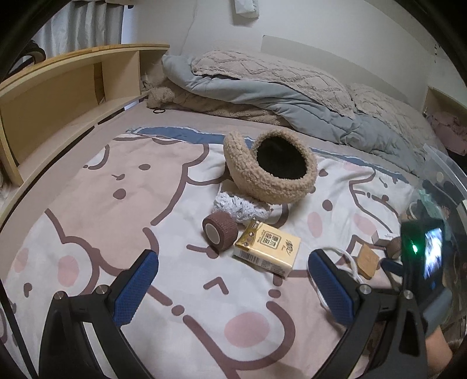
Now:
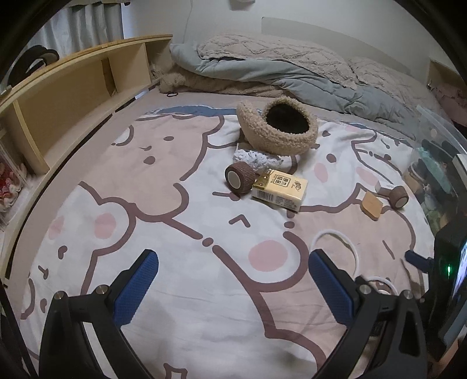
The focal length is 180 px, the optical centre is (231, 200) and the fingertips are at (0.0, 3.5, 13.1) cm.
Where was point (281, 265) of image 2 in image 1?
[261, 341]
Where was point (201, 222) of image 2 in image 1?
[171, 284]
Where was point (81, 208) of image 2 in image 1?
[45, 243]
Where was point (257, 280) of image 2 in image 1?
[234, 358]
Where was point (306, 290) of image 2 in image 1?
[287, 367]
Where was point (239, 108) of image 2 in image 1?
[227, 142]
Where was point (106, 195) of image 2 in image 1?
[70, 233]
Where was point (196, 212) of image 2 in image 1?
[166, 270]
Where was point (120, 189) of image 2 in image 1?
[85, 227]
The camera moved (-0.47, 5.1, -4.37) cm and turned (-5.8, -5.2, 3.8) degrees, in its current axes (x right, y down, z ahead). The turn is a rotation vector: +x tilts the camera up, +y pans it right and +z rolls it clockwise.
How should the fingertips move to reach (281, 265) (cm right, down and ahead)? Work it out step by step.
In image 1: (261, 341)
Lens distortion: too large to triangulate
Depth ≈ 19.4 cm
Right of the camera ≈ 5.7 cm
Down from the camera ≈ 7.6 cm
Offset = (right, down, depth) − fingertips = (5.7, 7.6, 19.4) − (0.0, 3.5, 13.1) = (5.7, 4.1, 6.3) cm
If I closed now, would that point be between the fingertips? no
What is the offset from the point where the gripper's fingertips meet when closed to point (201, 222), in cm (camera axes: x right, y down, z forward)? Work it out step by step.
In image 1: (171, 284)
Lens distortion: too large to triangulate
Depth ≈ 23.9 cm
Right of the camera = (x − centre x) × depth ÷ focal length = (201 − 231) × 23.9 ÷ 180 = -4.0 cm
Down from the camera = (y − centre y) × depth ÷ focal length = (222 − 200) × 23.9 ÷ 180 = 2.9 cm
Offset = (right, down, depth) − fingertips = (-4.0, 2.9, 23.9) − (0.0, 3.5, 13.1) = (-4.0, -0.6, 10.8) cm
If I closed now, would that point be between the fingertips? no
